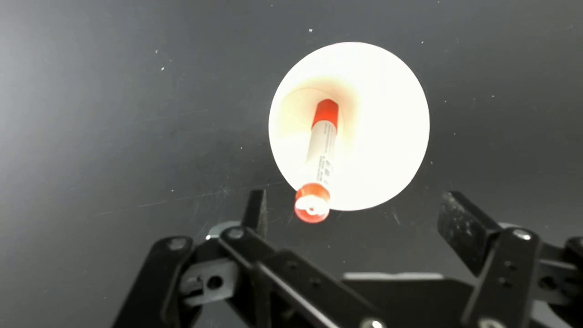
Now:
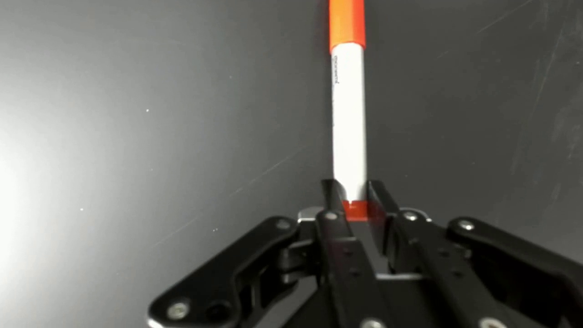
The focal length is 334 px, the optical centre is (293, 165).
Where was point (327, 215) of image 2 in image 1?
on the gripper
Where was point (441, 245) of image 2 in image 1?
on the gripper
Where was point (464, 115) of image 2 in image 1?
[110, 262]
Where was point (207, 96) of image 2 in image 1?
out of view
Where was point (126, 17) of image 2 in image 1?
out of view
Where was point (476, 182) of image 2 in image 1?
[105, 313]
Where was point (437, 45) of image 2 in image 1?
[103, 206]
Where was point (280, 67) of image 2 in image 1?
out of view
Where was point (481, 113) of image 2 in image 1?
[125, 265]
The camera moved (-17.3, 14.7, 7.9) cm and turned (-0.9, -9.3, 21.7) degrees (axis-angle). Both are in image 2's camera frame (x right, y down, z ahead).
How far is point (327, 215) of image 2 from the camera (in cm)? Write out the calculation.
Same point in image 1: it moves with the camera, so can't triangulate
Depth by eye ~ 12.8 cm
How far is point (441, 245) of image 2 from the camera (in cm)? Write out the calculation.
Same point in image 1: it moves with the camera, so can't triangulate
Depth by eye ~ 10.1 cm
